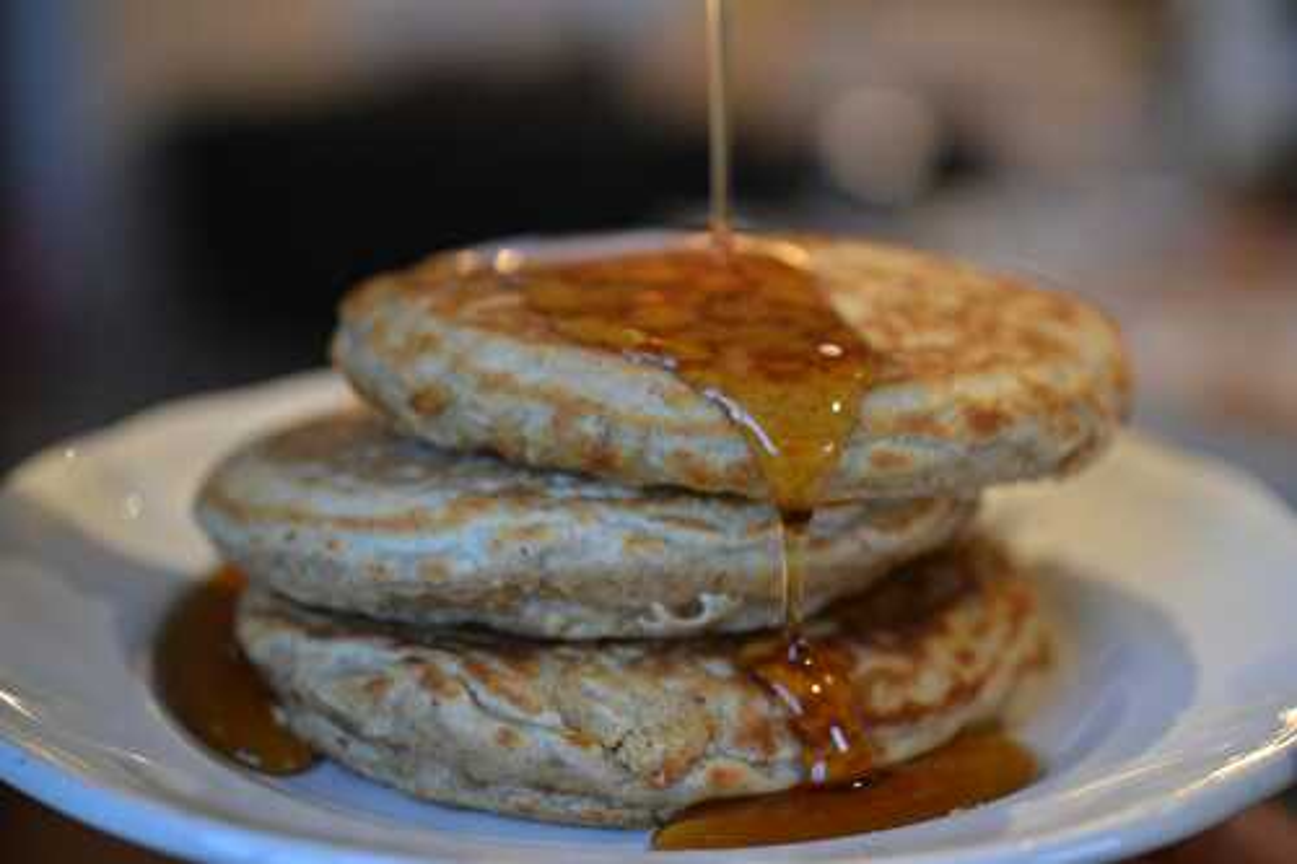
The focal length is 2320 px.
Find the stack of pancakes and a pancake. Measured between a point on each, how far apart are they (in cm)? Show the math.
Stack of pancakes: pixel (642, 538), depth: about 29.5 cm
Pancake: pixel (642, 699), depth: about 29.9 cm
Difference across the image: about 2.1 cm
Depth difference = 29.9 - 29.5 = 0.4 cm
Total distance = sqrt(difference across the image^2 + depth difference^2) = sqrt(2.1^2 + 0.4^2) = 2.1 cm
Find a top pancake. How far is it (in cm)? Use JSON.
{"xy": [662, 432], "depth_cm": 29.0}
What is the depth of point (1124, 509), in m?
0.394
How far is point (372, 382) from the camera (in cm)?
31.8
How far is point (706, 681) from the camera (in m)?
0.303
